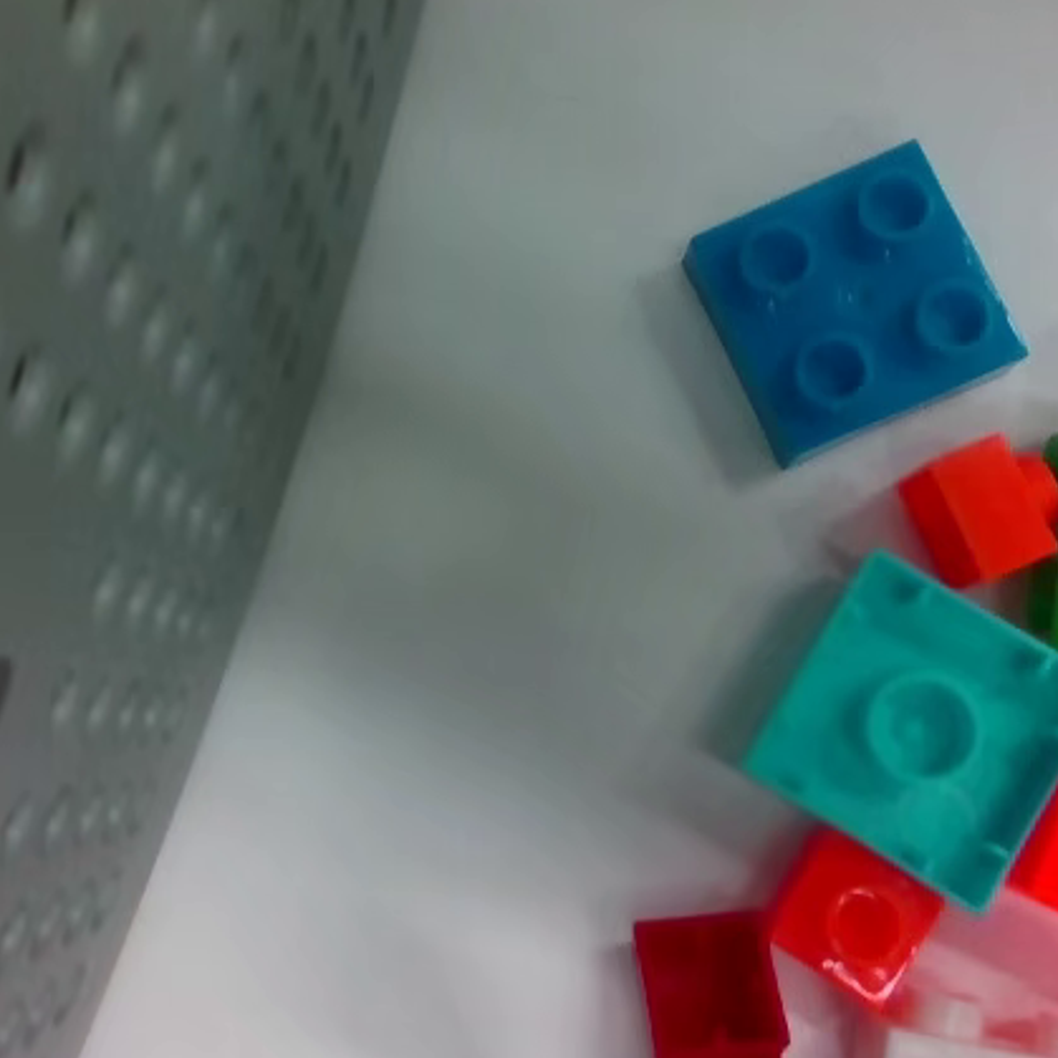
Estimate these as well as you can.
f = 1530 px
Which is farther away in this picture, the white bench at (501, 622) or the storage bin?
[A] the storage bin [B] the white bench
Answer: [B]
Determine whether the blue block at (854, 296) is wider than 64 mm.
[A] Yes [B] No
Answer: [B]
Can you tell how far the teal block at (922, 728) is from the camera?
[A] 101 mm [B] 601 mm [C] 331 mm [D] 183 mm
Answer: [D]
